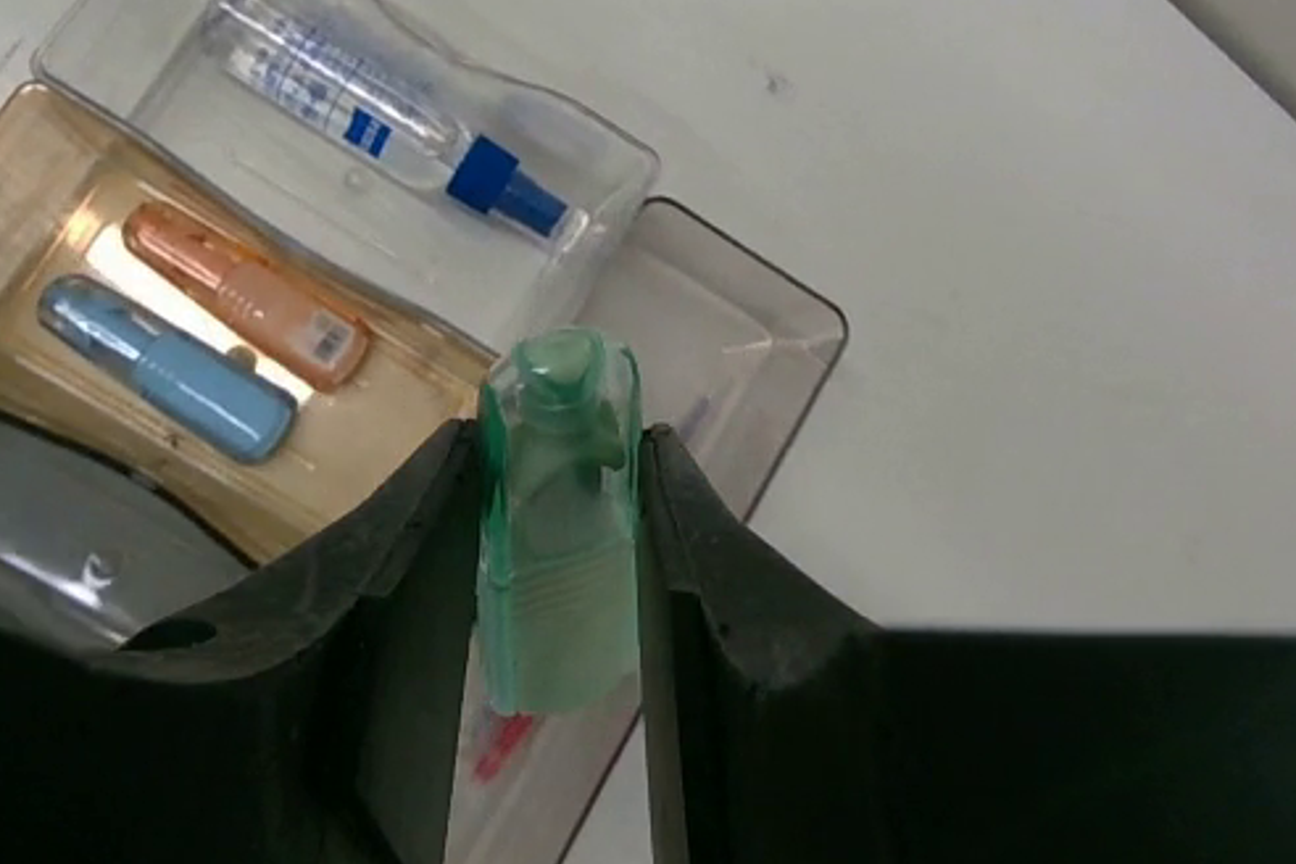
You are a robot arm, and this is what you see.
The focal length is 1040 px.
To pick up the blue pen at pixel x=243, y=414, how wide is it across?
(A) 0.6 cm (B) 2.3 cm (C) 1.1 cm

B

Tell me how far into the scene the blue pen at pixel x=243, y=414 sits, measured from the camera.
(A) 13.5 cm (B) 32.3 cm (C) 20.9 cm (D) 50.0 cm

B

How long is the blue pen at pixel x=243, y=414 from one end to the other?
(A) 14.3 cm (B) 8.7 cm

B

